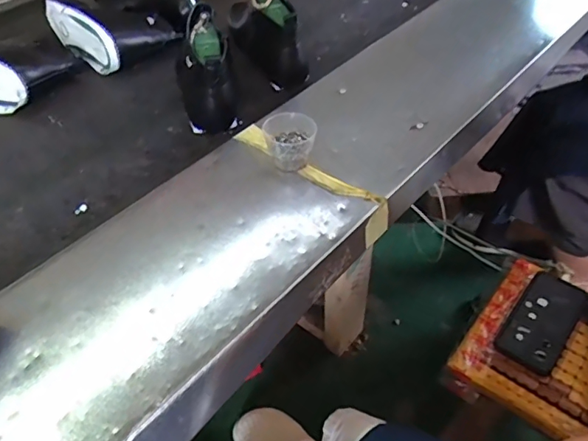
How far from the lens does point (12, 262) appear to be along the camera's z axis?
0.590 meters

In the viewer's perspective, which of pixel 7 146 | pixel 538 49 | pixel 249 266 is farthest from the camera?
pixel 538 49

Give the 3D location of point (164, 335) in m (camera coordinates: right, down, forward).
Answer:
(-0.124, 0.110, 0.473)

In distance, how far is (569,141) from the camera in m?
1.014

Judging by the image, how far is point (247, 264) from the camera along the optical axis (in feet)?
1.716

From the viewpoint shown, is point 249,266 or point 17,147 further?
point 17,147

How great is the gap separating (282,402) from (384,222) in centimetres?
70.8

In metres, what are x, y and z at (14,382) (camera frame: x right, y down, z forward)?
(-0.249, 0.144, 0.442)

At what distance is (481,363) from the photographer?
0.693 m

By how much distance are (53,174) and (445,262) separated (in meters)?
0.984

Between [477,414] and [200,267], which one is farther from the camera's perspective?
[477,414]

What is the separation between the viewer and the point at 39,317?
483 mm

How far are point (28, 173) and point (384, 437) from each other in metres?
0.580

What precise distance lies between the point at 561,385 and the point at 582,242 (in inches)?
19.82

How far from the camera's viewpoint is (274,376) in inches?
45.46

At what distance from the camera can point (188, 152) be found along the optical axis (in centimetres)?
72.5

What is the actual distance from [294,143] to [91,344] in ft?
1.019

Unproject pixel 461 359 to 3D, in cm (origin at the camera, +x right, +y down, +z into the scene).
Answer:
(23.6, 19.6, 70.1)

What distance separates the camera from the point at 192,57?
0.668m

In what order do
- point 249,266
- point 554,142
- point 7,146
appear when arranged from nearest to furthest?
point 249,266 → point 7,146 → point 554,142

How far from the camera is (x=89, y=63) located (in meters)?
0.877

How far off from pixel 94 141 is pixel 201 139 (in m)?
0.156
